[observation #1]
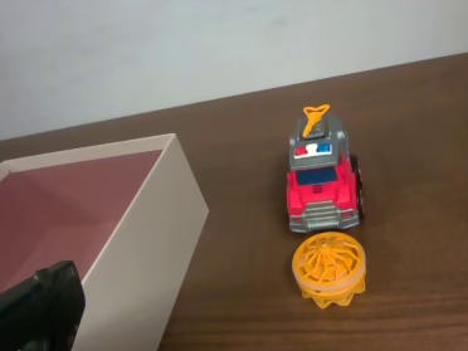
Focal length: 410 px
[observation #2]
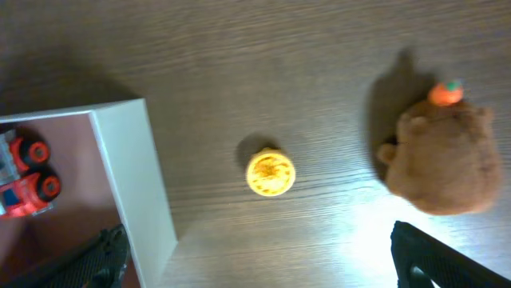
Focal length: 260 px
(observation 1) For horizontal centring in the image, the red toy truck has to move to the left.
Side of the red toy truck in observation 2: left.
